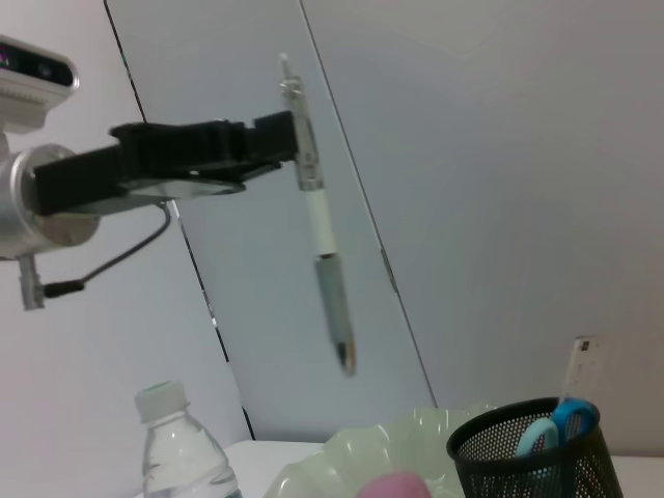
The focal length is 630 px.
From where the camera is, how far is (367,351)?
0.700 meters

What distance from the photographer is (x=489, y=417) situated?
0.370m

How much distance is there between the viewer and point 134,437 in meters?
0.851

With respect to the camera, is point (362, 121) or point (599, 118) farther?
point (362, 121)

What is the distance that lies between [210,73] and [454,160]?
1.241 ft

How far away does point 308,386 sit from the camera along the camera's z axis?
2.634ft

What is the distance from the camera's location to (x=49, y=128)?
853 millimetres

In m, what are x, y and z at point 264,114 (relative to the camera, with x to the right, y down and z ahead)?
(-0.086, -0.156, 0.723)

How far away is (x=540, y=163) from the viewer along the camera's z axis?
49.1 centimetres

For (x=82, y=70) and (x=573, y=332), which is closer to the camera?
(x=573, y=332)

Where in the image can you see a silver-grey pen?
(324, 260)

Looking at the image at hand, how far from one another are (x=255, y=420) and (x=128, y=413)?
182 mm

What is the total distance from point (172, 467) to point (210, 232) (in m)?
0.515

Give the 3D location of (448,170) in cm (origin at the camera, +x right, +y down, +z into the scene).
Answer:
(9.7, -7.0, 55.5)

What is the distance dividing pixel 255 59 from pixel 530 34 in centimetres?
34.1

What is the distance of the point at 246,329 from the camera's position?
88.2 centimetres

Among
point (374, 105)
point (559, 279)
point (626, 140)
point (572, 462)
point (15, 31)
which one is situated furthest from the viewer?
point (15, 31)

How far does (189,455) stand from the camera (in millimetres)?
407
